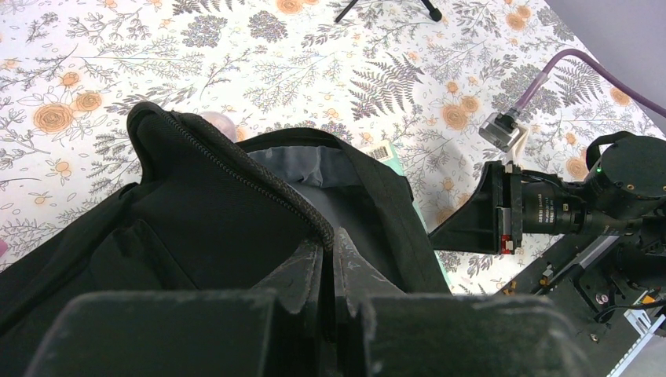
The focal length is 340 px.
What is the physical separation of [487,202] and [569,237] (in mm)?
230

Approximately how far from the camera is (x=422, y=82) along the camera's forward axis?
534mm

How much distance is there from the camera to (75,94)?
1.343 feet

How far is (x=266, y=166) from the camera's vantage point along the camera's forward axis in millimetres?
338

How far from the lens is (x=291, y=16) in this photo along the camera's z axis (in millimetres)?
523

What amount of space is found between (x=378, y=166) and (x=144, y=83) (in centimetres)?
33.1

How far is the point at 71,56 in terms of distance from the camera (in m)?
0.425

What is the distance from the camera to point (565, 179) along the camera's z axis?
528 mm

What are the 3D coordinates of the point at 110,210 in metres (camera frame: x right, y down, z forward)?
(-0.205, 0.017, 0.306)

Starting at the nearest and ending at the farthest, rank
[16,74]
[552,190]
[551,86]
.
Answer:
1. [552,190]
2. [16,74]
3. [551,86]

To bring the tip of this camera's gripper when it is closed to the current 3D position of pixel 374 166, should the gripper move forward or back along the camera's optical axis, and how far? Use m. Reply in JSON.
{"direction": "forward", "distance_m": 0.164}

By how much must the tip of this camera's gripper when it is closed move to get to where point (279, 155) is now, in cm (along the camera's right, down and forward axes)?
(-5.2, -5.4, 18.4)

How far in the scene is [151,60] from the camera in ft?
1.466

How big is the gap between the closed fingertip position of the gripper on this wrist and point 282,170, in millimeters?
199

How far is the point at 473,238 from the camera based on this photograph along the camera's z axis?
37.6 cm

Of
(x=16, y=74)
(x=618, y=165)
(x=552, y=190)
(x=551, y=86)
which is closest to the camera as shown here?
(x=618, y=165)

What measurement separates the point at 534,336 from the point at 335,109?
0.469 metres

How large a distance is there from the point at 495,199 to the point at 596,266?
247 mm

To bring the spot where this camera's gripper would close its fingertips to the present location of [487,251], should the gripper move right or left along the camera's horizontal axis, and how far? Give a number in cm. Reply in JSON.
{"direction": "right", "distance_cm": 16.8}

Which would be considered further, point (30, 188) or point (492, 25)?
point (492, 25)

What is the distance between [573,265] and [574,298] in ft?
0.160

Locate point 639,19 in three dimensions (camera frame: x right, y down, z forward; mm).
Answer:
(538, -305, 591)

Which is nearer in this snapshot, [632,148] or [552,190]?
[632,148]

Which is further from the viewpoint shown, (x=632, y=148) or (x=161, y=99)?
(x=161, y=99)

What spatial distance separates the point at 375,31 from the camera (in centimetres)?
54.9

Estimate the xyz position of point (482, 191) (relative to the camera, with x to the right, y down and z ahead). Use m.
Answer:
(0.162, -0.001, 0.369)

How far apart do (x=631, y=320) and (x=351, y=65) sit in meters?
0.536
